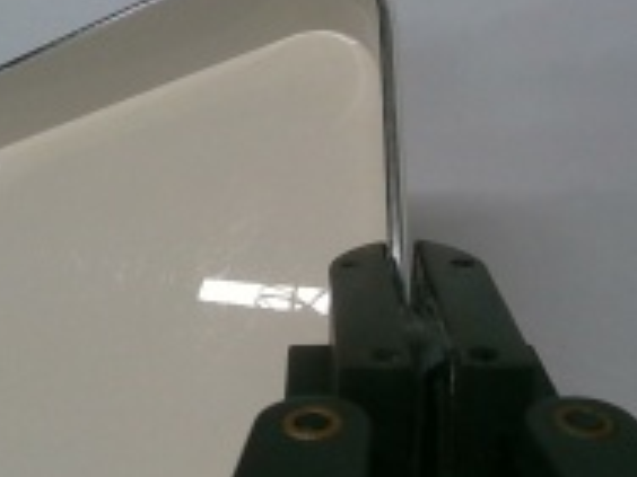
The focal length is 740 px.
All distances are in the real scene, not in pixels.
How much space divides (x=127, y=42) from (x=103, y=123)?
0.021 metres

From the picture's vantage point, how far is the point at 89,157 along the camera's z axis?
18.2 centimetres

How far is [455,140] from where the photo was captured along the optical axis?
188 mm

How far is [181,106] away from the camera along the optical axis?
0.571ft

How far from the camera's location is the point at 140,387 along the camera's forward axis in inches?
5.55

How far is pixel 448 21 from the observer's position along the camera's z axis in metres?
0.209

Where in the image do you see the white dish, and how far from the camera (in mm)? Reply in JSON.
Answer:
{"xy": [113, 329], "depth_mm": 153}

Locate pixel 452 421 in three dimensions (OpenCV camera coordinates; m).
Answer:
(0.013, 0.018, 0.073)

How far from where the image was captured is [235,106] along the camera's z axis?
0.543 ft

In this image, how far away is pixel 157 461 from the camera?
13.2 centimetres

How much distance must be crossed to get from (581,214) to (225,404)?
0.288 feet

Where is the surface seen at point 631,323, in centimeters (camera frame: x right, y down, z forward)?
(6.2, 1.7, 14.4)

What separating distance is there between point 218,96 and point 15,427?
85 millimetres

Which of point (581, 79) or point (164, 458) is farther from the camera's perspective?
point (581, 79)

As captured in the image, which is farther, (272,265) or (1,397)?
(1,397)

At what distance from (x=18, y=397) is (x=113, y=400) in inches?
1.20

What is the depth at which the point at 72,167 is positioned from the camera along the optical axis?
0.183 m
